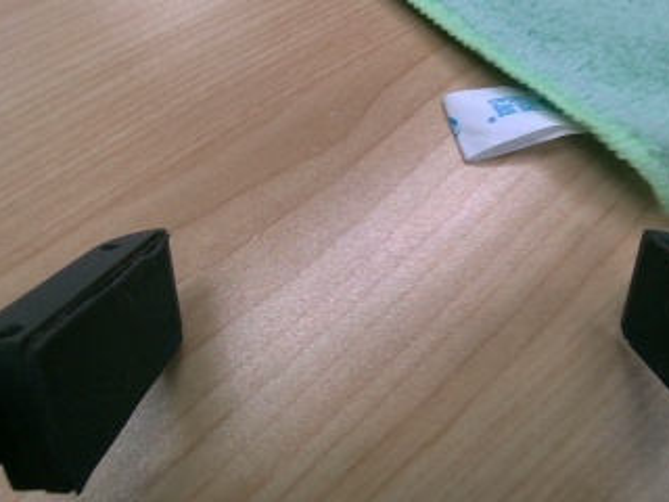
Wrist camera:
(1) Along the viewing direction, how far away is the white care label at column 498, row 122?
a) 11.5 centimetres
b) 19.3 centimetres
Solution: a) 11.5 centimetres
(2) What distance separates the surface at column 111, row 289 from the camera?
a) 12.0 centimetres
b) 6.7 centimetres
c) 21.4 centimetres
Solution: b) 6.7 centimetres
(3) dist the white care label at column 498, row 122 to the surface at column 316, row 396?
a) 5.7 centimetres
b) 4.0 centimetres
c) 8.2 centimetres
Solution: c) 8.2 centimetres
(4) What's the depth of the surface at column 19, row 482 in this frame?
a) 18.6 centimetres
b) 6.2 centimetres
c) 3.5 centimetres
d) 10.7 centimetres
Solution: b) 6.2 centimetres
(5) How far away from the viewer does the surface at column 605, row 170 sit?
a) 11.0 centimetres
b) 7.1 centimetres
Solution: a) 11.0 centimetres
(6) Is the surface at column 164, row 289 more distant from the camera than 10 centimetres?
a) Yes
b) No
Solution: b) No
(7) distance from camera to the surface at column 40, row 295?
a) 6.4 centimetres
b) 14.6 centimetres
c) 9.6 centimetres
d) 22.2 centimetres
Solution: a) 6.4 centimetres
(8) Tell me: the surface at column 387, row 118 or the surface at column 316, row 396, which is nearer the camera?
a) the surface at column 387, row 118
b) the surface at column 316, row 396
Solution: b) the surface at column 316, row 396
